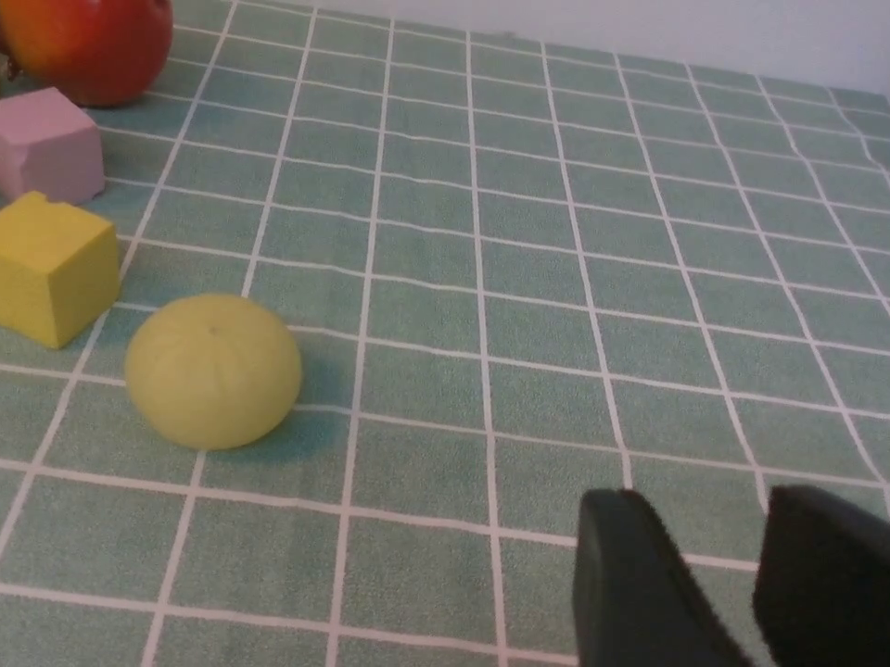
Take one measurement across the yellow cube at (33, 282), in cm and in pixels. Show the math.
True size ≈ 4.8 cm
Edge pixels: (13, 329), (69, 205)
Size in pixels = √((69 − 13)² + (329 − 205)²) = 136 px
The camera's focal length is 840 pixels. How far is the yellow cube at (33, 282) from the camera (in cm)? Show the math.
Distance = focal length × true size ÷ size in pixels = 840 × 4.8 ÷ 136 = 29.6 cm
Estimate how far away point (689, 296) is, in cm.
37.1
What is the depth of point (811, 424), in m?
0.323
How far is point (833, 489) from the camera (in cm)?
30.0
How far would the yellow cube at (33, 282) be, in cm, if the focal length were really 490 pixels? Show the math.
Distance = focal length × true size ÷ size in pixels = 490 × 4.8 ÷ 136 = 17.3 cm
